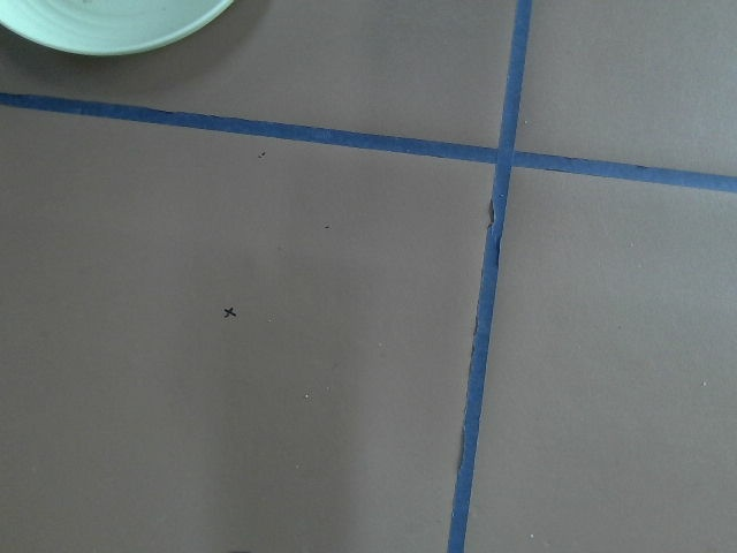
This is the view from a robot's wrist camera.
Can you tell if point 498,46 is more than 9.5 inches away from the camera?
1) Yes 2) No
1
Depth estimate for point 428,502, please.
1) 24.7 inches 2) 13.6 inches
2
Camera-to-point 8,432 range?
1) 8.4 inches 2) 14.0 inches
2
